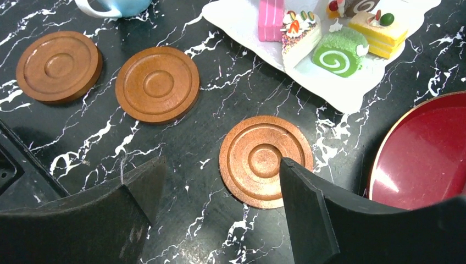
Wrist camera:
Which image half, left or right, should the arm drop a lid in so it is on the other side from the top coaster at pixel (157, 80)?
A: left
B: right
B
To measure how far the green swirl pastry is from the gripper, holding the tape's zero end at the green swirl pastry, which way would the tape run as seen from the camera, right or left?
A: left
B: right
A
